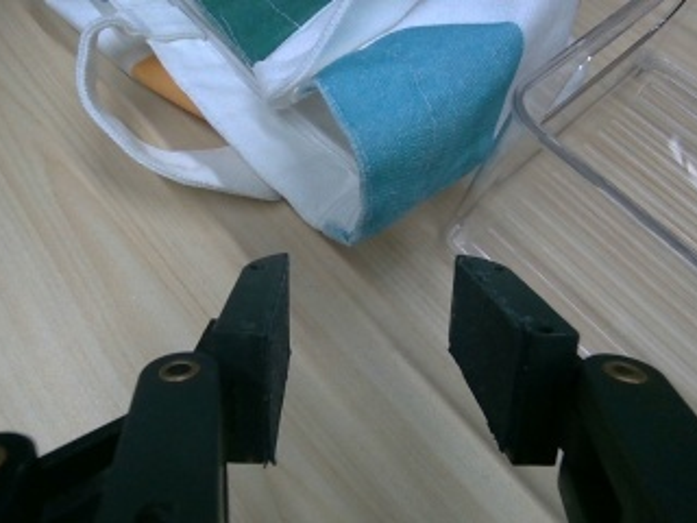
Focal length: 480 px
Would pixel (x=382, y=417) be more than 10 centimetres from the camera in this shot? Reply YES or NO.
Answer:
YES
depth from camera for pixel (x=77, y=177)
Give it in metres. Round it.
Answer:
0.19
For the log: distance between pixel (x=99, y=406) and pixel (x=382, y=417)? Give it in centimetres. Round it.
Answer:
9
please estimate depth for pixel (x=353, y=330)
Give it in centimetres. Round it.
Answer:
17
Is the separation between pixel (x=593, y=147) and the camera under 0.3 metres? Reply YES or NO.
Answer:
YES
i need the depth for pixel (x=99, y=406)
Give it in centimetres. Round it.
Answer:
15
